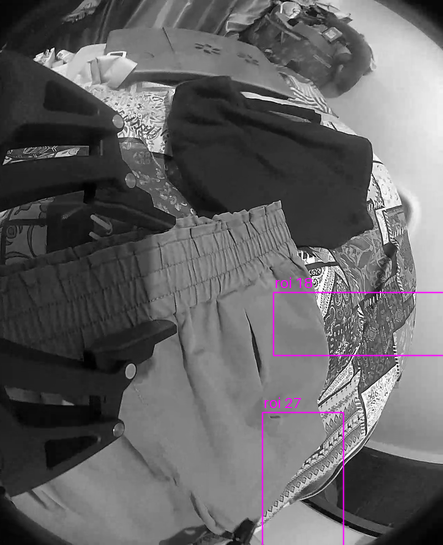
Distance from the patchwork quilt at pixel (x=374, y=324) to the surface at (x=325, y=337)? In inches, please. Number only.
10.7
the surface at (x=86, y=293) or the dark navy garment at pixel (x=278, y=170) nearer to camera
surface at (x=86, y=293)
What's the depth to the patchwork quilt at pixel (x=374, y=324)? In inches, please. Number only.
14.2
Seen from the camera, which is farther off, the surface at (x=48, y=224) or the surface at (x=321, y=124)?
surface at (x=321, y=124)
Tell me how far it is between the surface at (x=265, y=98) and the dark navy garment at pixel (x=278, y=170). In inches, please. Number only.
10.6
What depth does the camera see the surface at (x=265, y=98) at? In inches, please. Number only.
13.1
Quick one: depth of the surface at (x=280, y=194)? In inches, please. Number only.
9.5
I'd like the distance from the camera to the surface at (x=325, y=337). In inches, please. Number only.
8.0
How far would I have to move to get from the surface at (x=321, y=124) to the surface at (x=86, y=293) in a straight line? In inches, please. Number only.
21.1
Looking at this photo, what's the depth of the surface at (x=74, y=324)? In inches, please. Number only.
3.3
